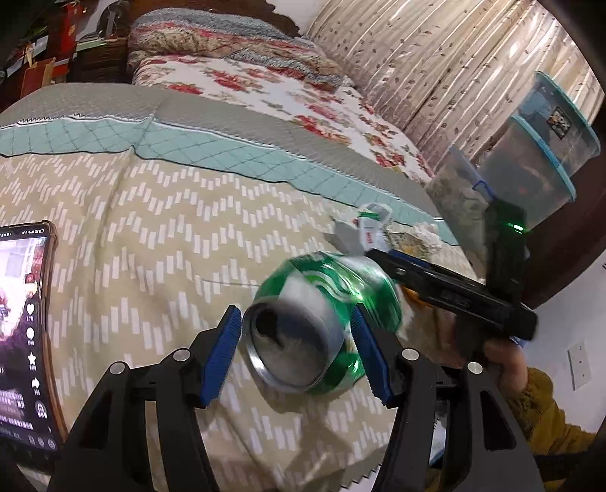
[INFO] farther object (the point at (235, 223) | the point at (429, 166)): the point at (429, 166)
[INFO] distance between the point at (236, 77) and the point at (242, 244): 91 cm
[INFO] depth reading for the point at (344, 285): 13 cm
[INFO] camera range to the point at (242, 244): 18 cm
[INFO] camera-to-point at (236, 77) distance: 72 cm
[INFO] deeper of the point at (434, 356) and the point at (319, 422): the point at (434, 356)
